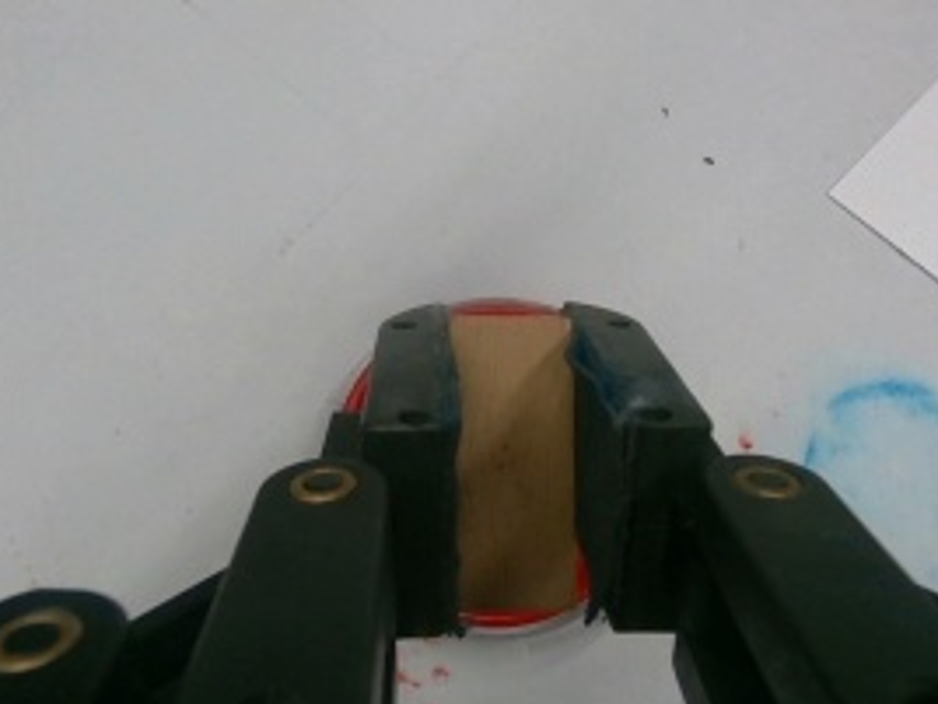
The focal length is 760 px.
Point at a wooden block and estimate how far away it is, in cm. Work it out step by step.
Pixel: (512, 464)
Endpoints: (511, 318), (521, 609)
Size in pixels = sqrt((521 - 511)^2 + (609 - 318)^2) = 291 px
Real size: about 3.9 cm
Depth = focal length * real size / size in pixels = 760 * 3.9 / 291 = 10.2 cm
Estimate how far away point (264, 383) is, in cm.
20.1
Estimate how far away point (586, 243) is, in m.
0.201
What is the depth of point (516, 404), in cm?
10.2
